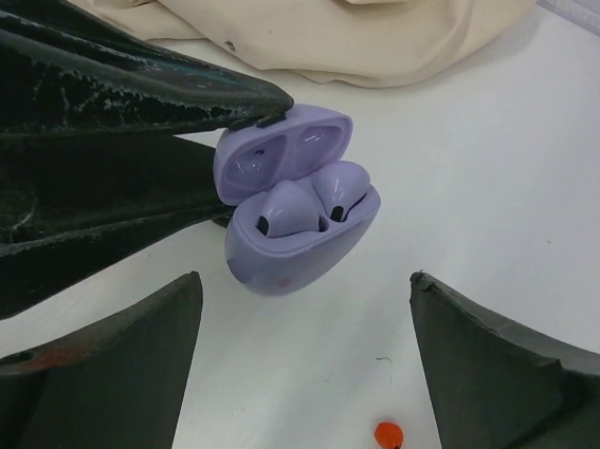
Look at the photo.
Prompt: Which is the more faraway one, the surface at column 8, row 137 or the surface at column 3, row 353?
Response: surface at column 3, row 353

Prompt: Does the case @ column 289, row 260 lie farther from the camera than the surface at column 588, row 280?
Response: no

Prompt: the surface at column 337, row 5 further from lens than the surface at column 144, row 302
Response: yes

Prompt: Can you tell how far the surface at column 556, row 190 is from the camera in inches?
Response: 12.6

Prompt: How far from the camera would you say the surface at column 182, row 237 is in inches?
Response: 11.1

